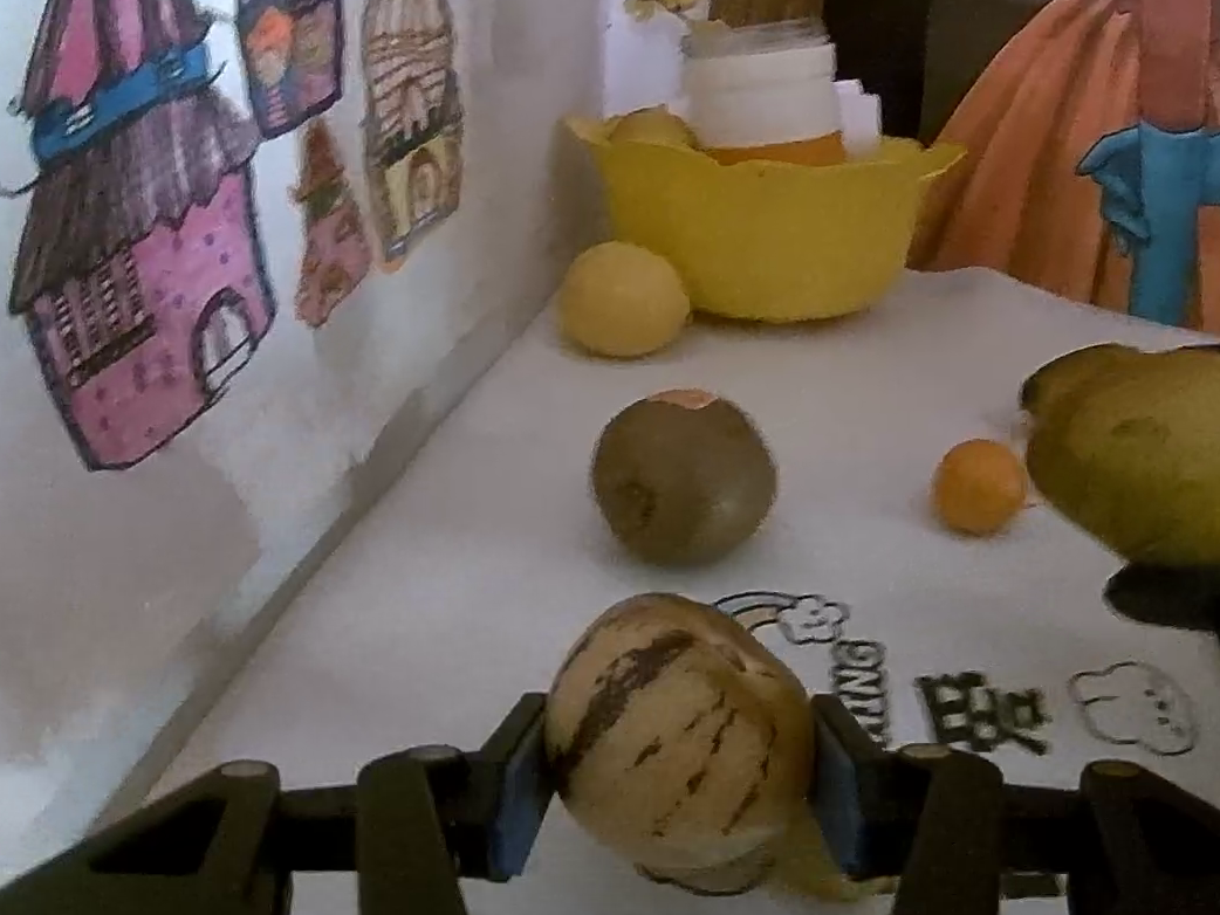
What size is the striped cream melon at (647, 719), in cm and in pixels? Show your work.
Actual size ≈ 4.4 cm
Endpoints: (562, 666), (796, 812)
Size in the image = √((796 − 562)² + (812 − 666)²) = 276 px
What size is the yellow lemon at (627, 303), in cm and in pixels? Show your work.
Actual size ≈ 6.1 cm
Endpoints: (563, 282), (685, 323)
Size in the image = √((685 − 563)² + (323 − 282)²) = 129 px
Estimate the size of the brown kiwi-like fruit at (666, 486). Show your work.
Actual size ≈ 5.4 cm
Endpoints: (606, 519), (760, 435)
Size in the image = √((760 − 606)² + (519 − 435)²) = 175 px
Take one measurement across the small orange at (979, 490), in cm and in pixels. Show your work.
Actual size ≈ 3.3 cm
Endpoints: (979, 440), (979, 534)
Size in the image = 534 − 440 = 94 px
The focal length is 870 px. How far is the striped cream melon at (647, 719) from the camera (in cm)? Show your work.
Depth = focal length × actual size / size in the image = 870 × 4.4 / 276 = 13.9 cm
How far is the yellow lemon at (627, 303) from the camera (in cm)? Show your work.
Depth = focal length × actual size / size in the image = 870 × 6.1 / 129 = 41.1 cm
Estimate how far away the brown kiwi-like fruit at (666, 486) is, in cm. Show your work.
Depth = focal length × actual size / size in the image = 870 × 5.4 / 175 = 26.8 cm
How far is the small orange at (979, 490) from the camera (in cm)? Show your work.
Depth = focal length × actual size / size in the image = 870 × 3.3 / 94 = 30.5 cm
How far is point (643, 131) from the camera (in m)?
0.44
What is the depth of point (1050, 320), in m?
0.51
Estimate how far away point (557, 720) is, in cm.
13.5
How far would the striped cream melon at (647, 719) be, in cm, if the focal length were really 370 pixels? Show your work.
Depth = focal length × actual size / size in the image = 370 × 4.4 / 276 = 5.9 cm
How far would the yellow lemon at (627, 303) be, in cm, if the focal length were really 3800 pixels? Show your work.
Depth = focal length × actual size / size in the image = 3800 × 6.1 / 129 = 179.7 cm
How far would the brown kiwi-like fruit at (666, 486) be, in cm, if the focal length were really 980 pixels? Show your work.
Depth = focal length × actual size / size in the image = 980 × 5.4 / 175 = 30.2 cm
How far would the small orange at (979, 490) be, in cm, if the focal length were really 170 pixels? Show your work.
Depth = focal length × actual size / size in the image = 170 × 3.3 / 94 = 6.0 cm
